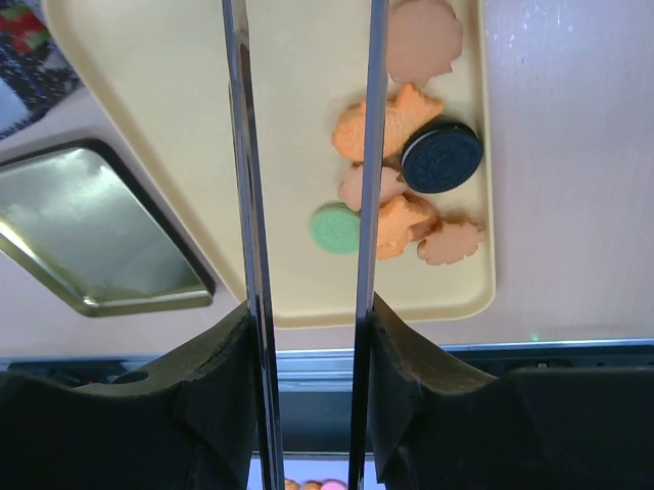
Query: Gripper's leading side when heading for the fish-shaped orange cookie at pixel (x=412, y=109), camera view: left or right?
Result: right
Query: Nudging the fish-shaped orange cookie at pixel (x=412, y=109) sideways with fingers on its left side in the camera's view: away from the gripper or toward the gripper?
Result: away from the gripper
